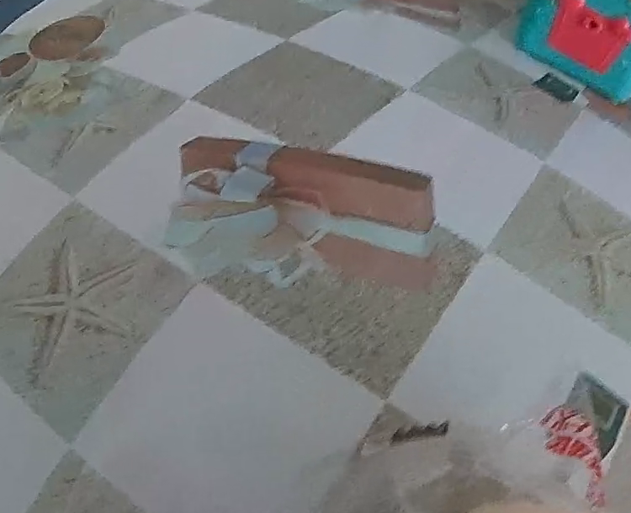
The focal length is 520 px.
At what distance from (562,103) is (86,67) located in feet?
0.752

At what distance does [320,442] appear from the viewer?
128mm

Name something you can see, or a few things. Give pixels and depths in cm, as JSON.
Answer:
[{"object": "bench", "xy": [223, 409], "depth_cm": 13.3}]

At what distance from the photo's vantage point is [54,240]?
0.547ft

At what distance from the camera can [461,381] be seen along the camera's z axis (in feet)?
0.456

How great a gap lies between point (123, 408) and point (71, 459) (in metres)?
0.021

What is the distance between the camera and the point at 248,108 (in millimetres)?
205

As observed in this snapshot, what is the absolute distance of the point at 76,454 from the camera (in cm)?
12.5

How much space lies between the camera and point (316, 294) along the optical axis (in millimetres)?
155

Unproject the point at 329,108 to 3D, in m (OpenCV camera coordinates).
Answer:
(0.004, -0.061, 0.206)

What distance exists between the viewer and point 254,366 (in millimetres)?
141

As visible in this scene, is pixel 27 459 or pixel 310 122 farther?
pixel 310 122

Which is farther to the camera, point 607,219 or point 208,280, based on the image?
point 607,219

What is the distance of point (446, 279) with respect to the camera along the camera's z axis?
0.522ft

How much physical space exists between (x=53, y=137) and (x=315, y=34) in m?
0.128

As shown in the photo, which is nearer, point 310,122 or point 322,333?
point 322,333

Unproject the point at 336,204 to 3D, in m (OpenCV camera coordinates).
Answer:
(0.007, -0.018, 0.176)

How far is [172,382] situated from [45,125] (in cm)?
14.2
